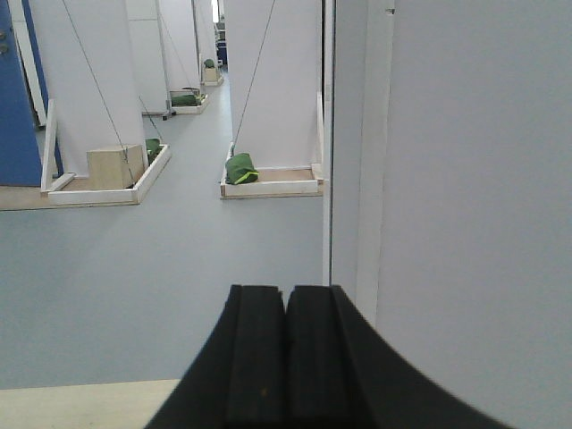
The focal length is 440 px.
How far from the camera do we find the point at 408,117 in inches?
19.53

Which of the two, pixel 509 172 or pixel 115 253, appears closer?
pixel 509 172

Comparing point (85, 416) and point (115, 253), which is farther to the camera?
point (115, 253)

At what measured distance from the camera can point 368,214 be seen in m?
0.532

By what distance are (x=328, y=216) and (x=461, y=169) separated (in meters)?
0.165

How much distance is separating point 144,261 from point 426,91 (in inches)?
70.84

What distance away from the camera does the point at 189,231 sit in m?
2.303

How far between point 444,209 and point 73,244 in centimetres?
215.3

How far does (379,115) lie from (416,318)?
0.940 ft

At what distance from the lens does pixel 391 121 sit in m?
0.496

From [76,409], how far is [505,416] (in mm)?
1079

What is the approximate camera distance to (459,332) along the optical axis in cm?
61.5

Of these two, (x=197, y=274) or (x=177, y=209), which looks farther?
(x=177, y=209)

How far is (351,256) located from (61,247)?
210.8 cm

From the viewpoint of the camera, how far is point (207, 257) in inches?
80.89

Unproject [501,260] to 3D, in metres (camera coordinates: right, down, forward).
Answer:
(0.276, 0.078, 0.576)

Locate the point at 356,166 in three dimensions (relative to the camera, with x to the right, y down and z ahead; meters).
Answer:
(0.078, -0.038, 0.502)

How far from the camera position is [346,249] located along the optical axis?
1.768 ft

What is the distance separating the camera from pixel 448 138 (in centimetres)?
50.9

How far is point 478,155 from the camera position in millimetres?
520

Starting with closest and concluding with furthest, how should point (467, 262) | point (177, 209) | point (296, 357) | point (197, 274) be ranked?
point (296, 357)
point (467, 262)
point (197, 274)
point (177, 209)

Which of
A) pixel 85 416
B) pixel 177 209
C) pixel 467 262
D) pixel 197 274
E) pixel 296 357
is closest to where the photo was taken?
pixel 296 357

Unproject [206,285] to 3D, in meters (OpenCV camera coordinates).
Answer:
(-0.331, 0.354, 1.839)
